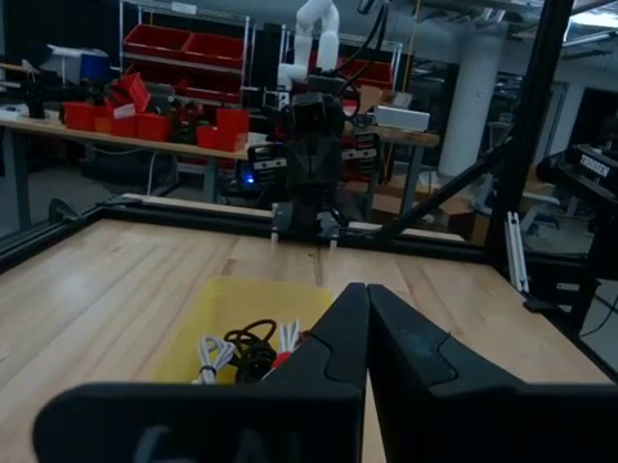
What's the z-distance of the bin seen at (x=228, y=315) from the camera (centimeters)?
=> 45.2 centimeters
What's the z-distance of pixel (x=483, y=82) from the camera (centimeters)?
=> 453.1 centimeters
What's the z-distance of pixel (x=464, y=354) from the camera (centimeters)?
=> 6.7 centimeters
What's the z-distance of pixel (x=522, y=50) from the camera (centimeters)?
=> 453.7 centimeters
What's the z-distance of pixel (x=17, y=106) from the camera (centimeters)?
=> 250.1 centimeters
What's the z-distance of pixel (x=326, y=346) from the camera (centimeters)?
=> 7.0 centimeters
